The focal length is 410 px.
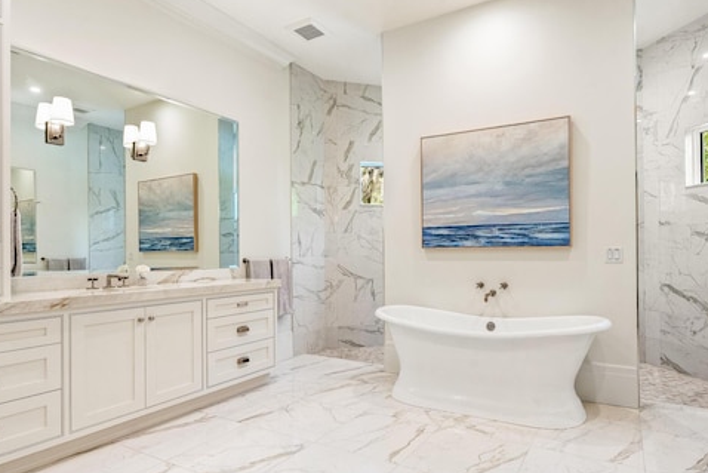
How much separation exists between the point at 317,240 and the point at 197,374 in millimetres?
2196

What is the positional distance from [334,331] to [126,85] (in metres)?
3.09

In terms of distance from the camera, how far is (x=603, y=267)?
2.73m

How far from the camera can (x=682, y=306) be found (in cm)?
340

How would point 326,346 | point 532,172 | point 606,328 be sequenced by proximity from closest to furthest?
point 606,328 → point 532,172 → point 326,346

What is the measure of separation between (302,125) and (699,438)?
13.6 ft

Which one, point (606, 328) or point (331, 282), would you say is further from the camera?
point (331, 282)

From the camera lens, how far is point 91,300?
2.28 metres

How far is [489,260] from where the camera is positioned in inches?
124

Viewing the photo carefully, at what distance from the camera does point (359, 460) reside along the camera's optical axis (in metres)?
2.08

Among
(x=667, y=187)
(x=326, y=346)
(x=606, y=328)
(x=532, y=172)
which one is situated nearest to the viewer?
(x=606, y=328)

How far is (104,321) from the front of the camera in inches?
92.6

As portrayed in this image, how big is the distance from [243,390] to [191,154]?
1.92 meters

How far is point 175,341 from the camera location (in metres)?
2.71

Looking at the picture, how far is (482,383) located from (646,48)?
3508 millimetres

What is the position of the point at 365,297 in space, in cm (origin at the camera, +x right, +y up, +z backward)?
(15, -72, -485)

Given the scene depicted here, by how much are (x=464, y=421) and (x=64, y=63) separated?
3.33m

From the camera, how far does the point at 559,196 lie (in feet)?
9.36

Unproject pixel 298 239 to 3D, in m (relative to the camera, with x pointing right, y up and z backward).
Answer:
(-0.57, -0.04, -4.45)

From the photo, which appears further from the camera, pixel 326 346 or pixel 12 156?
pixel 326 346

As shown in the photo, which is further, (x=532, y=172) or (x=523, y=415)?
(x=532, y=172)

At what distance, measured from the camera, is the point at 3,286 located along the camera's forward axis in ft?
7.11

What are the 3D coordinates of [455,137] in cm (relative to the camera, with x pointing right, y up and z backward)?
(82, 79, -328)
